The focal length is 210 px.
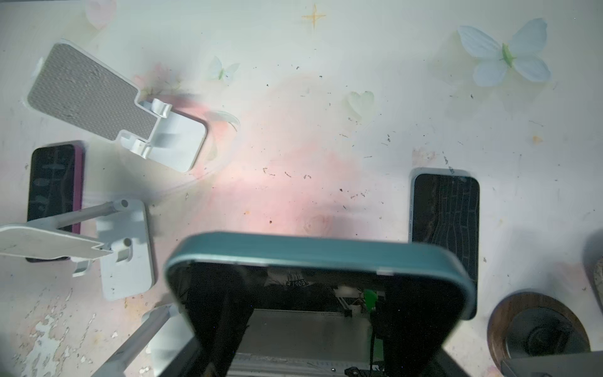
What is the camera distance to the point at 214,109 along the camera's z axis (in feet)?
0.97

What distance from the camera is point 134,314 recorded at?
0.885 feet

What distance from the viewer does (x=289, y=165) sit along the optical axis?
27.6 centimetres

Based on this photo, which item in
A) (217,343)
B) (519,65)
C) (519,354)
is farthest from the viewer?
(519,65)

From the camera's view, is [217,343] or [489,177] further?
[489,177]

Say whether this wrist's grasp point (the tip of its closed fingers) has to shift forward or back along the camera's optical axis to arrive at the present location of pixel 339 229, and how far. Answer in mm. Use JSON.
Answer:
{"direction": "forward", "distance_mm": 166}

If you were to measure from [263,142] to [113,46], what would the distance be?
0.917 ft

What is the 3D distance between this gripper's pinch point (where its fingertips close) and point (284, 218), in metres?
0.18

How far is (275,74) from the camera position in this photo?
294 mm

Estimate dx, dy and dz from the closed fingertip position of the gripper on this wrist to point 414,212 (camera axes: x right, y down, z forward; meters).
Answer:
(0.127, -0.034, 0.153)

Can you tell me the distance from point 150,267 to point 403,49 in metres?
0.42

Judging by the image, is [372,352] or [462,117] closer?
[372,352]

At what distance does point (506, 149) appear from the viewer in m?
0.26

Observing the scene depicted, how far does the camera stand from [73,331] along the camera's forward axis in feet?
0.90

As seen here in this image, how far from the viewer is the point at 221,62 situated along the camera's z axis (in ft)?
0.99

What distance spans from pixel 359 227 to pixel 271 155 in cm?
14.1

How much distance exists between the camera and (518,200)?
0.25 m

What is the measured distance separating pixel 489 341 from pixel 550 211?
6.09 inches

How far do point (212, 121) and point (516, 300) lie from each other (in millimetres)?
414

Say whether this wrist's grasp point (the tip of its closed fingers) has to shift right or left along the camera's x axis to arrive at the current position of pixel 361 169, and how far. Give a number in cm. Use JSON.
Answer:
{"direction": "right", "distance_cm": 7.0}

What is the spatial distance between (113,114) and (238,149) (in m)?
0.13

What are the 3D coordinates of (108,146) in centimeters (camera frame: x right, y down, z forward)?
(-28.1, -6.8, 30.1)

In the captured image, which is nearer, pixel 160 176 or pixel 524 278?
pixel 524 278

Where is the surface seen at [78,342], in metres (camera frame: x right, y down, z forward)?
(-0.293, 0.173, 0.271)

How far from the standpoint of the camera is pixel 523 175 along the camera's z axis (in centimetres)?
25.0

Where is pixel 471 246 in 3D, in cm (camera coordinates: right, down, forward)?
(18.3, 5.1, 23.7)

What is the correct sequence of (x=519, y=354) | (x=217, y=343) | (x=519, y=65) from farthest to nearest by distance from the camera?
1. (x=519, y=65)
2. (x=519, y=354)
3. (x=217, y=343)
